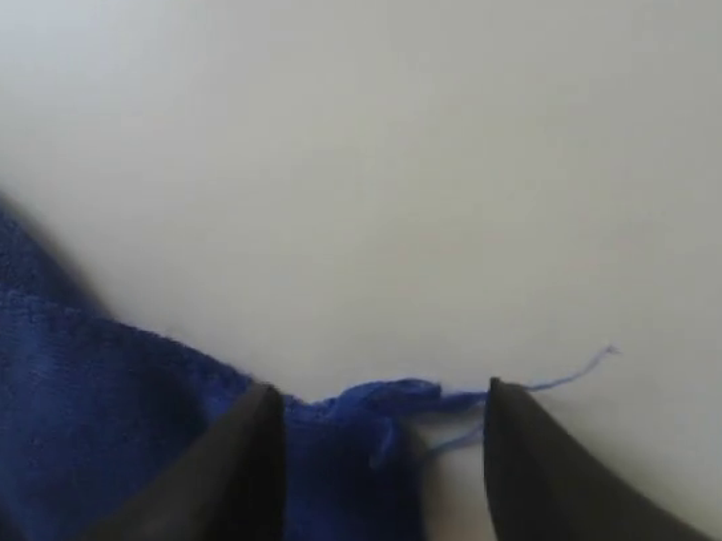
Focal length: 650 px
Operator: From where this photo was taken, how far away is the blue towel @ [71, 431] in centimeters? If it isn't there, say not visible.
Robot: 14.1 cm
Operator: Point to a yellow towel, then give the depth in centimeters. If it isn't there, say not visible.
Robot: not visible
